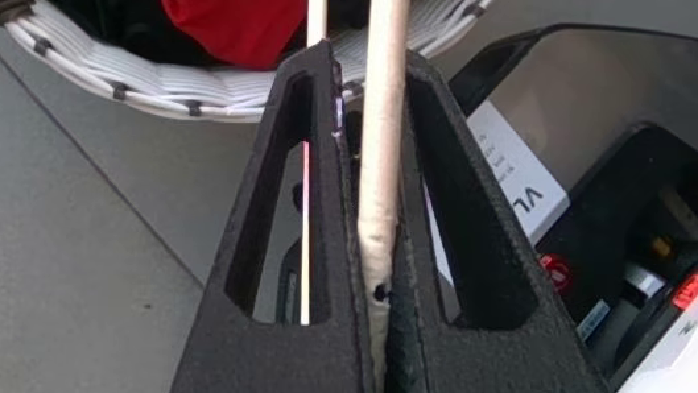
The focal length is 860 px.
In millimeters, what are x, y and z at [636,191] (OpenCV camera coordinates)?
(195, -5, 608)

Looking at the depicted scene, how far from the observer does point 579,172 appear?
0.592m

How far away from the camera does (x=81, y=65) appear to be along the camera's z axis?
403 mm

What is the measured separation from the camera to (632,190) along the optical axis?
1.992ft

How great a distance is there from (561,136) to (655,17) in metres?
0.385

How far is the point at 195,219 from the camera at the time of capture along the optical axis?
75.7cm

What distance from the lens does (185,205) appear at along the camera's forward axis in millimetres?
750

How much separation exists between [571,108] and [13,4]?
0.365 m

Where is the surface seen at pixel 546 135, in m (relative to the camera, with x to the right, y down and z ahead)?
(0.129, -0.042, 0.580)

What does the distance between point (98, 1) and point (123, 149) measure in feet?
0.955

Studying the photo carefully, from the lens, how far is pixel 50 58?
39.4 cm

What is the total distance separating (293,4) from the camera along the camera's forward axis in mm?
457

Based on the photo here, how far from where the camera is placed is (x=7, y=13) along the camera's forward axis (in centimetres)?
38.1

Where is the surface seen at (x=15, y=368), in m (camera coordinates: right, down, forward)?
(-0.275, 0.141, 0.709)

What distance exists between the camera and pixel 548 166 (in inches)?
22.91
